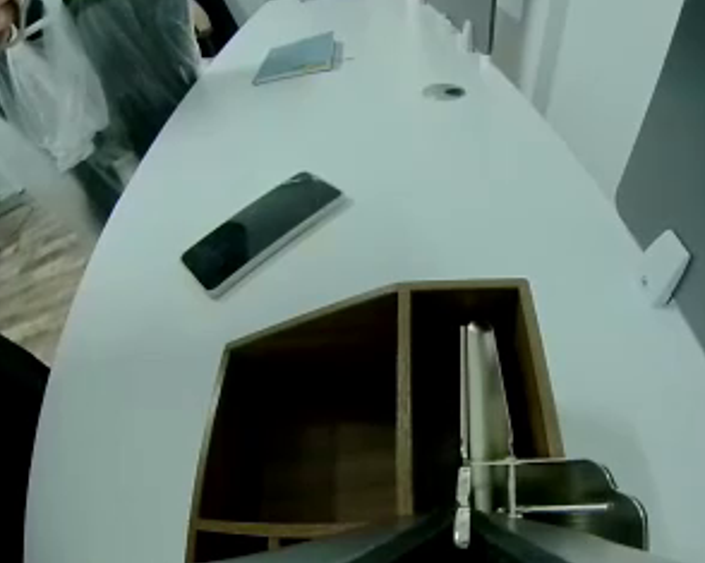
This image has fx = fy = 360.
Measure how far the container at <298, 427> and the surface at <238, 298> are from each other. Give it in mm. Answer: 143 mm
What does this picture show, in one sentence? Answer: It shows a wrist or gripper camera's view over a white table holding a divided wooden box, a phone-like device and a flat notebook-like item.
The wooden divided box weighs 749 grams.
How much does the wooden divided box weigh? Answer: 749 grams
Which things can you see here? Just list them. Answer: White table, phone-like device, wooden compartment box, notebook-like item, clear plastic, metal gripper parts
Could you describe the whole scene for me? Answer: A long white table with curved edges stretches away from the camera, with a wooden divided box close by and a dark-screened, phone-like device beyond it. A flat bluish-grey item that looks like a notebook lies farther back. Clear plastic hangs at the left above a wood-look floor, and metal gripper parts show at the bottom.
